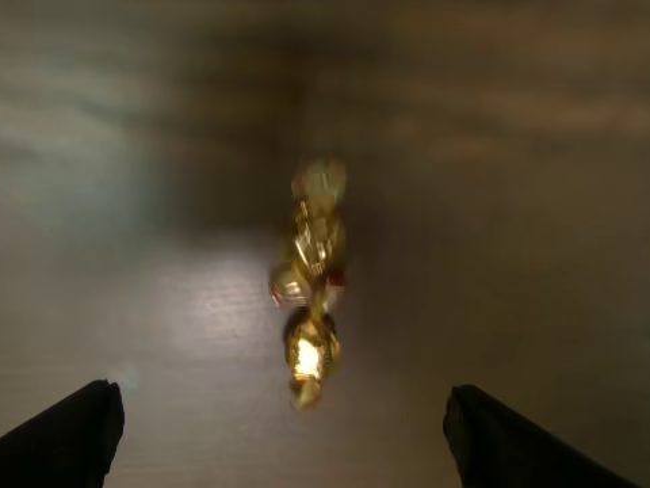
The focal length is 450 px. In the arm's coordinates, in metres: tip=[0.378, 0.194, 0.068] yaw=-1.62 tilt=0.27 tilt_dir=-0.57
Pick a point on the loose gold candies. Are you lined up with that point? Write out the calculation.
Loose gold candies: pixel (312, 293)
Where the gripper would land: (263, 270)
Error right in the picture ≈ 0.018 m
Error up in the picture ≈ -0.007 m
Picture right, in the arm's axes = (cos(yaw), sin(yaw)) = (cos(-1.62), sin(-1.62)) = (-0.049, -0.999)
Picture up, in the arm's axes = (-sin(yaw), cos(yaw)) = (0.999, -0.049)
Move = error right × picture right + error up × picture up = 0.018 × (-0.049, -0.999) + (-0.007) × (0.999, -0.049) = (-0.008, -0.018) m
Target = tip + move = (0.378, 0.194) + (-0.008, -0.018) = (0.370, 0.176) m
Length of the move = √((-0.008)² + (-0.018)²) = 0.01970 m
Lined up (within 0.02 m)? 0.01970 < 0.02, so yes
